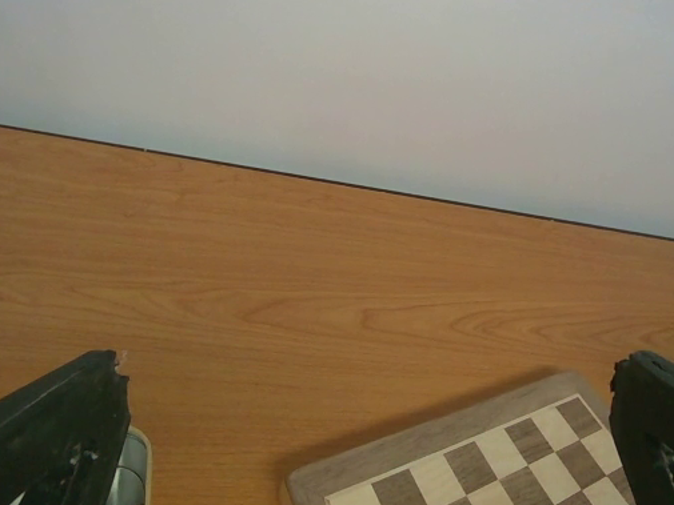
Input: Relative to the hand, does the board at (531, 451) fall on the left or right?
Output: right
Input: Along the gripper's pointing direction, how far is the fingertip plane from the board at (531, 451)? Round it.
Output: 8 in
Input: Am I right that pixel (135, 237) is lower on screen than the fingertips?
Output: no
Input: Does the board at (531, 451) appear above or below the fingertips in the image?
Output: below
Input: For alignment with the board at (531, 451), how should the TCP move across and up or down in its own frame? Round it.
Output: 5 in to the right and 11 in down
